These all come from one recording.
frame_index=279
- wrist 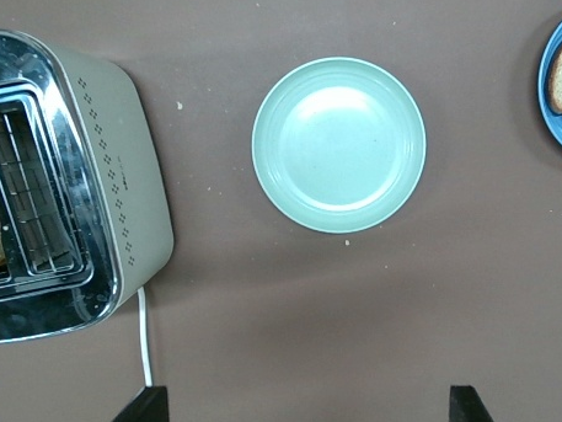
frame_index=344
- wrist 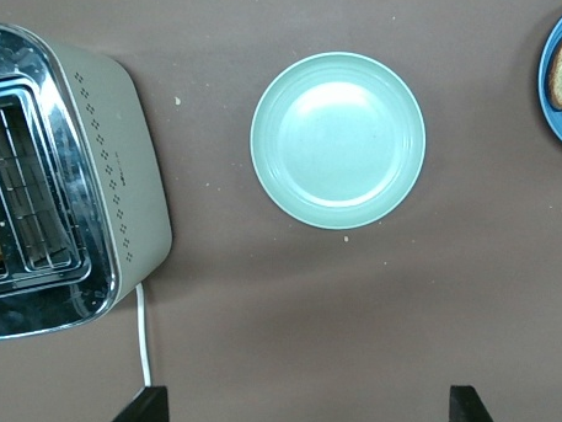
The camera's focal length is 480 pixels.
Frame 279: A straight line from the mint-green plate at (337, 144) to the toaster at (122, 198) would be 24.6 cm long.
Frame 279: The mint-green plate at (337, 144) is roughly 20.0 cm across.
